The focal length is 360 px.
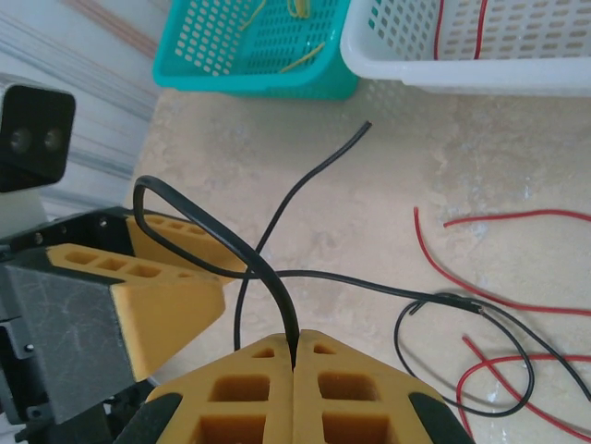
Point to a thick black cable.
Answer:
[220,230]

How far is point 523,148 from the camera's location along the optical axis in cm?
29.6

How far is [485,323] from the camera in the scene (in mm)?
287

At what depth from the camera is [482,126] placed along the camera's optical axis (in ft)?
1.041

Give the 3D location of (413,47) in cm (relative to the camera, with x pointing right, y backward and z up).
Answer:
(11.0, -33.3, 15.8)

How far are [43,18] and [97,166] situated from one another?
0.227 meters

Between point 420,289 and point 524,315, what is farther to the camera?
point 420,289

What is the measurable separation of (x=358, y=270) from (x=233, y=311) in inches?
6.66

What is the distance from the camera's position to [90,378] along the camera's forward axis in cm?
12.1

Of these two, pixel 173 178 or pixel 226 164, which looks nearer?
pixel 226 164

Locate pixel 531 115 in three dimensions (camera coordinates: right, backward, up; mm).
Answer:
(196, -297, 86)

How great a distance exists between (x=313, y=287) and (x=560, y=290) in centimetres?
21.1

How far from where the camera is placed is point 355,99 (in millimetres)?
397

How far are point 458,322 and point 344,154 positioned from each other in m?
0.198

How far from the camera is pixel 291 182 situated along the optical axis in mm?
424

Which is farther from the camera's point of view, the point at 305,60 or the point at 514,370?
the point at 305,60

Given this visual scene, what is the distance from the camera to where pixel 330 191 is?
39.2 cm

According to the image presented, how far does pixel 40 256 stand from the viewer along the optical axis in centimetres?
12.7
